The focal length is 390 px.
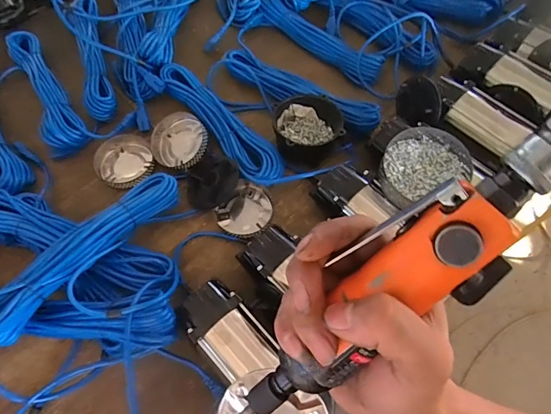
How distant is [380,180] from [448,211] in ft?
1.553

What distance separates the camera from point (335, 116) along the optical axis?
0.753m

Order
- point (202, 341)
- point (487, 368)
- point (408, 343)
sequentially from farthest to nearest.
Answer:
1. point (487, 368)
2. point (202, 341)
3. point (408, 343)

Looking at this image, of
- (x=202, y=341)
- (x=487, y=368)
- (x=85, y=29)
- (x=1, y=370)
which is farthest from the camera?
(x=487, y=368)

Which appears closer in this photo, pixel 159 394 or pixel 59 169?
pixel 159 394

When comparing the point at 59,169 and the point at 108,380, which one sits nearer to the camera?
the point at 108,380

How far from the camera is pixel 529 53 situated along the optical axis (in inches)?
32.07

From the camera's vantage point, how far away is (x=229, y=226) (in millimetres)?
718

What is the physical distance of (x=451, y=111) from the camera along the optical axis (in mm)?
731

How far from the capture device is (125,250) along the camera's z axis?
0.642m

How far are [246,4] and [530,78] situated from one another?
624 mm

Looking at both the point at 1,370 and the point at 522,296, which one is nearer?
the point at 1,370

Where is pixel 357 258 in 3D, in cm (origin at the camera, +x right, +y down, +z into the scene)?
(4.5, 2.8, 22.0)

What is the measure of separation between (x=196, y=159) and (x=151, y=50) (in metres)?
0.279

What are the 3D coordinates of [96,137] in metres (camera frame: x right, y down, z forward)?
(-0.351, -0.136, 0.774)

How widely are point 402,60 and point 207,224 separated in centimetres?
55.0

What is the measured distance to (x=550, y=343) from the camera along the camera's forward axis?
59.85 inches

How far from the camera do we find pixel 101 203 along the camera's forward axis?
739 mm

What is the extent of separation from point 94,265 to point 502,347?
1.500 m

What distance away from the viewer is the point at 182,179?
2.423ft

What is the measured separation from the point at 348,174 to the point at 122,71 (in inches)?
21.13

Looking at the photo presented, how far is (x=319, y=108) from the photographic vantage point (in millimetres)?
775

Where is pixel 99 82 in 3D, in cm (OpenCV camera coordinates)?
(-35.9, -25.3, 80.4)
